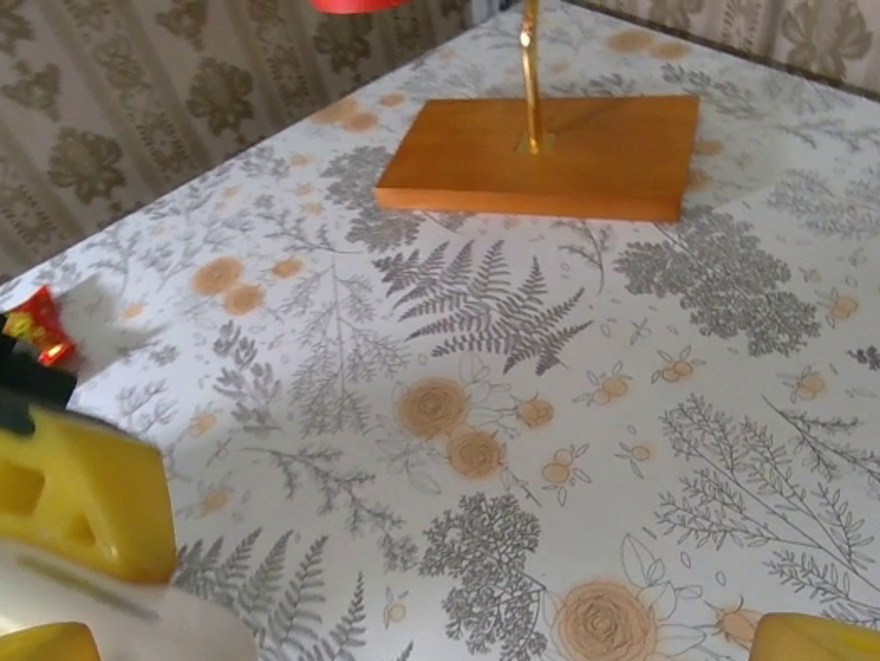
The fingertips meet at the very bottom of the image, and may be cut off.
Question: Is the charging case at (180, 655) left or right of the robot hand?
Answer: left

Question: Camera-to-charging case at (180, 655) range (centimeters)? Roughly is fine.
Answer: around 10 centimeters

Question: Based on the wrist camera, what up or down move of the end effector aligns it with the charging case at (180, 655) (centimeters)? Roughly is fine.
Answer: 1 centimeter down

